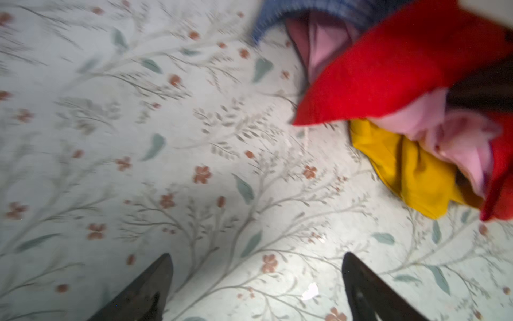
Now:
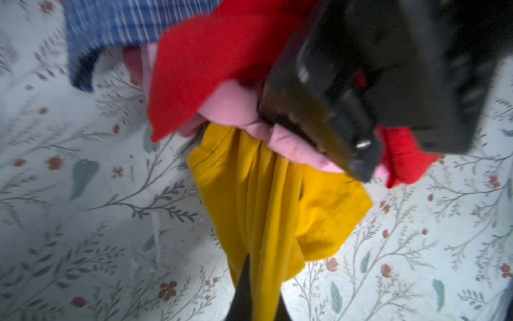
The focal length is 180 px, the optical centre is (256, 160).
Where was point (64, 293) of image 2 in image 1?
[241, 144]
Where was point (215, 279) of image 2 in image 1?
[344, 178]
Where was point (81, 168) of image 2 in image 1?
[260, 64]
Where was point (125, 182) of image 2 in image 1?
[289, 84]
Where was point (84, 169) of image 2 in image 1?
[262, 65]
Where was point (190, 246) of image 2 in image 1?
[329, 147]
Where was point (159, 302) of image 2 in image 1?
[302, 178]
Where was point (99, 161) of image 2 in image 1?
[273, 63]
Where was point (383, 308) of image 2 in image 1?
[474, 257]
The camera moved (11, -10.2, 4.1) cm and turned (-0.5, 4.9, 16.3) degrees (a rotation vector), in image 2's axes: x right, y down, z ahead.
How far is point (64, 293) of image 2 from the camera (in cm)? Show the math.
Same point in image 1: (241, 144)
Lens distortion: small, but non-square pixels can throw off triangulation
Depth by eye ≈ 13.4 cm
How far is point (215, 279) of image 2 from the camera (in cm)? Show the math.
Same point in image 1: (344, 178)
Lens distortion: small, but non-square pixels can throw off triangulation
Depth by eye ≈ 15.1 cm
